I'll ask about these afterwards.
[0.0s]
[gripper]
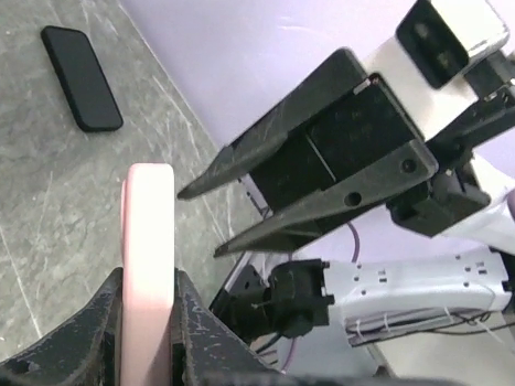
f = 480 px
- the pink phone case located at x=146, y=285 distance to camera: 10.3 centimetres
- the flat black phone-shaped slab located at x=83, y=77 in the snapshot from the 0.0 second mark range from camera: 60.7 centimetres
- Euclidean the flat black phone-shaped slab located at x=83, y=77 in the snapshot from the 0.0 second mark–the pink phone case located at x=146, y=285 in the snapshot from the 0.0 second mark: 57.1 centimetres
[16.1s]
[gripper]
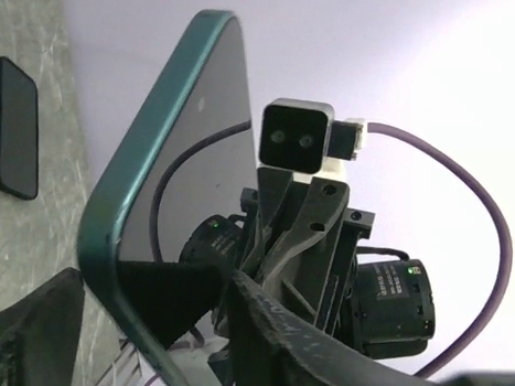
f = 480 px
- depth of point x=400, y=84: 74.4 centimetres
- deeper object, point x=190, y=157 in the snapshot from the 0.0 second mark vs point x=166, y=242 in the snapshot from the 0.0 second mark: Point x=190, y=157 in the snapshot from the 0.0 second mark
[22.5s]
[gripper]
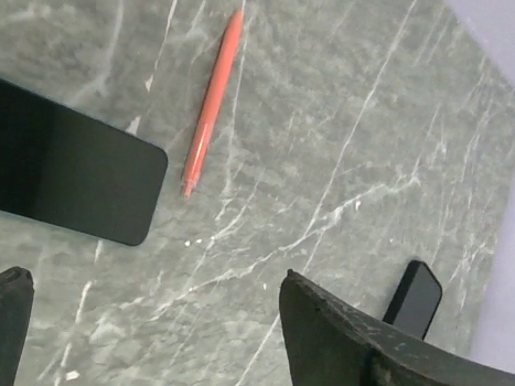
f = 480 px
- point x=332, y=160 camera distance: 46.2 centimetres
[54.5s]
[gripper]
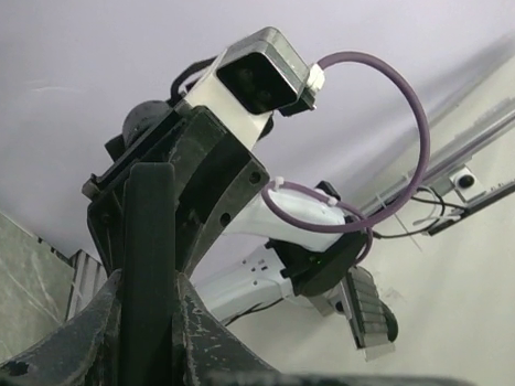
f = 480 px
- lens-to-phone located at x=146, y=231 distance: 11.1 centimetres
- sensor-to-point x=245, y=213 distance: 47.7 centimetres
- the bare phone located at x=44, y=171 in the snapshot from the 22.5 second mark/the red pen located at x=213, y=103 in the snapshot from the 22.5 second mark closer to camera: The bare phone
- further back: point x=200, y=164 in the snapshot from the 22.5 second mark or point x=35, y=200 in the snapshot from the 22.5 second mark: Point x=200, y=164 in the snapshot from the 22.5 second mark
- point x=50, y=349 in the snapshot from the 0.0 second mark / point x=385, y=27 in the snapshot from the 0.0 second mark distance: 74.7 centimetres
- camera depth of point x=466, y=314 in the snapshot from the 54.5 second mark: 146.4 centimetres
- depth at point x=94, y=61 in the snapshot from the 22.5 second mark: 29.0 centimetres
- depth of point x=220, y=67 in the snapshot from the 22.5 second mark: 35.1 centimetres
